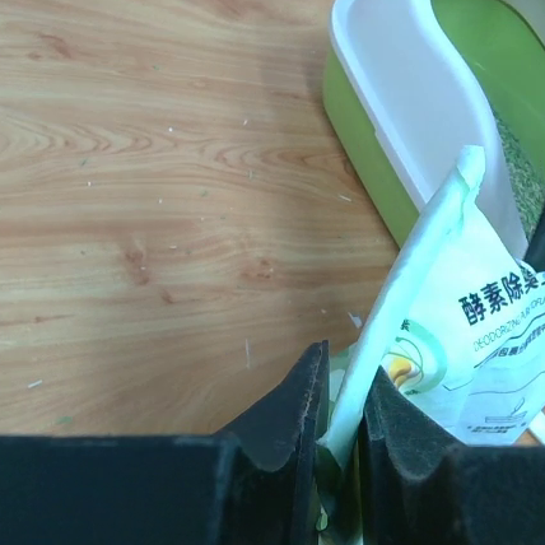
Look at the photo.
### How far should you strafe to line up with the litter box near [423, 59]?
right: 49 millimetres

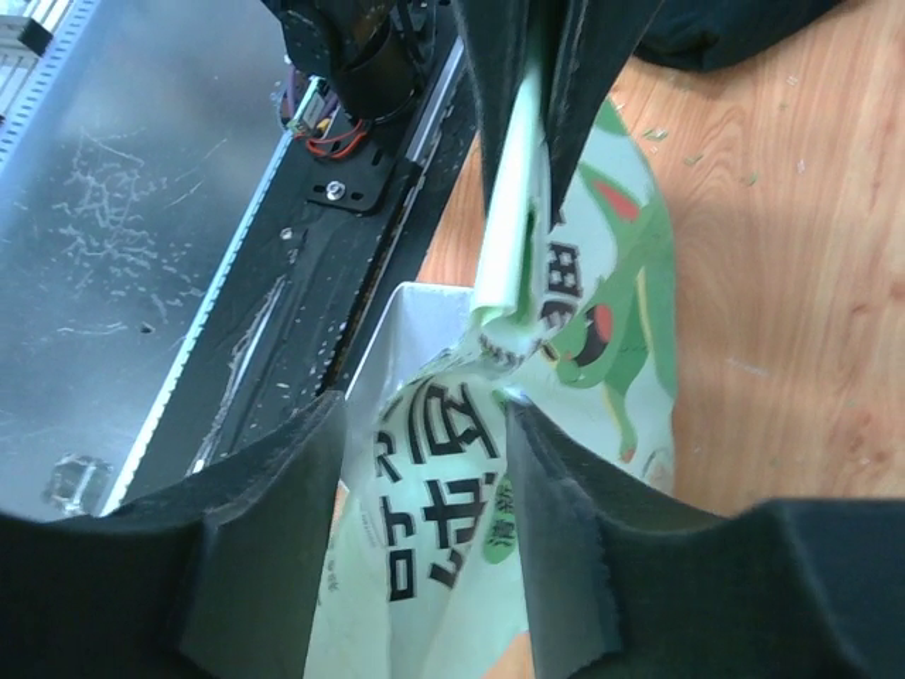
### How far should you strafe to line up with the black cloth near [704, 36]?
right: 159 millimetres

